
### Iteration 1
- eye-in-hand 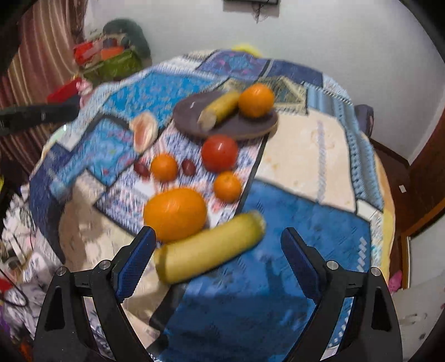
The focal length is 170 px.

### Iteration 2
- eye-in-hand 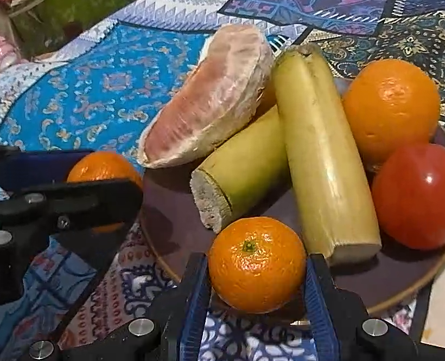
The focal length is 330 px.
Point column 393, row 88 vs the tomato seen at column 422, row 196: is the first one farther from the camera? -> Yes.
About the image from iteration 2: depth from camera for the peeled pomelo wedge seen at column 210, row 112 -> 178 mm.
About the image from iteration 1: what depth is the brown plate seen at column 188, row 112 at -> 304 mm.
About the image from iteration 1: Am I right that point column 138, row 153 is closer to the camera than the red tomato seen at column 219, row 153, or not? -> No.
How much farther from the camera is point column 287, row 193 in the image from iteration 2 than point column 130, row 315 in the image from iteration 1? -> 79 mm.
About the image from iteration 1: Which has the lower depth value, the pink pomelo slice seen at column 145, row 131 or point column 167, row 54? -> The pink pomelo slice seen at column 145, row 131.
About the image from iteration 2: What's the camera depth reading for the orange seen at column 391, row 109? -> 145 mm.
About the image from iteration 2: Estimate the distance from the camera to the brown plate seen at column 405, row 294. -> 119 mm.
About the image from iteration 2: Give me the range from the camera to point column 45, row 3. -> 1121 mm.
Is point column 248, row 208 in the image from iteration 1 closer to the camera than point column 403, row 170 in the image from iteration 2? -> No.
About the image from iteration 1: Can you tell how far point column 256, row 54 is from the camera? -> 1032 mm.
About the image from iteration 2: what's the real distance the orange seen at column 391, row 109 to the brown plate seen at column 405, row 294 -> 86 mm.
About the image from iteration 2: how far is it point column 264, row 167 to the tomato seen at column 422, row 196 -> 81 mm.
